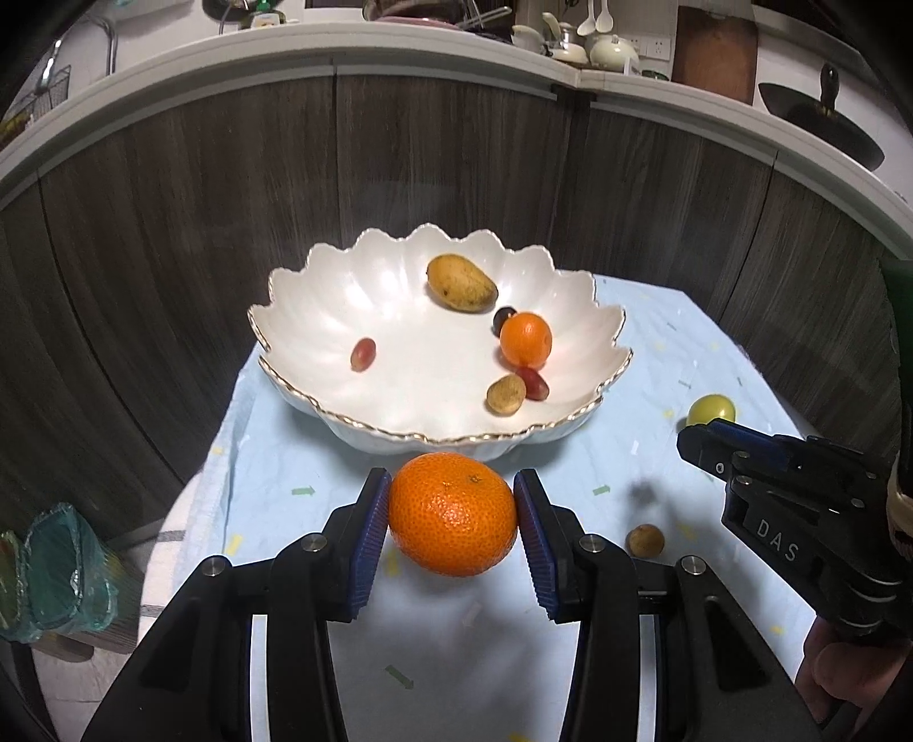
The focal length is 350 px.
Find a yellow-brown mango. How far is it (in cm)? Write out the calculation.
Location: (461, 281)
Endpoints: (447, 309), (473, 262)
Size in the image = sqrt((473 - 447)**2 + (309 - 262)**2) = 54 px
Physical size ~ 5.3 cm
Depth = focal length * physical size / size in the image = 350 * 5.3 / 54 = 34.4 cm
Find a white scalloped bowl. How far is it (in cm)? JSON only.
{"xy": [297, 394], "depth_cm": 16.9}
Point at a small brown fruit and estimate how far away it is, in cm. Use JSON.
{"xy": [505, 394], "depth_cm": 23.4}
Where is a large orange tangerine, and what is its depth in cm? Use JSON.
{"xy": [454, 512], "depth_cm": 9.7}
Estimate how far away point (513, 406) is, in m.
0.24
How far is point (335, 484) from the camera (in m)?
0.20
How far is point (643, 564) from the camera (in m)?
0.07
